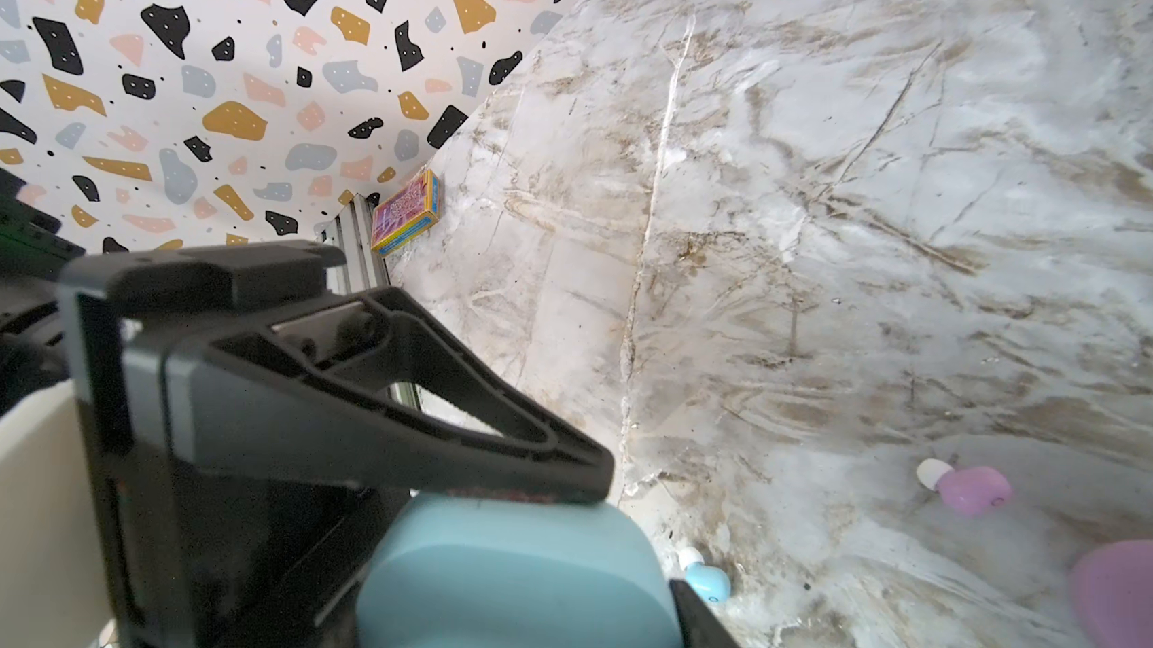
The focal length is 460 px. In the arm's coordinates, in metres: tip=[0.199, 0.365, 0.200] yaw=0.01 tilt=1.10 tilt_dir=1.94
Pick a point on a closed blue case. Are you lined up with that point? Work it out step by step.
Closed blue case: at (512, 621)
Where the gripper would land if lowered vertically: (721, 614)
Error right in the image ~ 0.009 m, ignoring height (the point only appears left of the landing spot because of the viewpoint)
Error up in the image ~ -0.002 m
Image right, in the arm's axes = (cos(yaw), sin(yaw)) = (cos(0.01), sin(0.01)) = (1.000, 0.010)
Image up, in the arm's axes = (-sin(yaw), cos(yaw)) = (-0.010, 1.000)
Move = error right * image right + error up * image up = 0.009 * (1.000, 0.010) + (-0.002) * (-0.010, 1.000) = (0.009, -0.002) m
Goal = tip + move = (0.199, 0.365) + (0.009, -0.002) = (0.208, 0.363) m
Length of the move = sqrt(0.009**2 + (-0.002)**2) = 0.009 m
Lined up (within 0.02 m)? 0.009 < 0.02, so yes
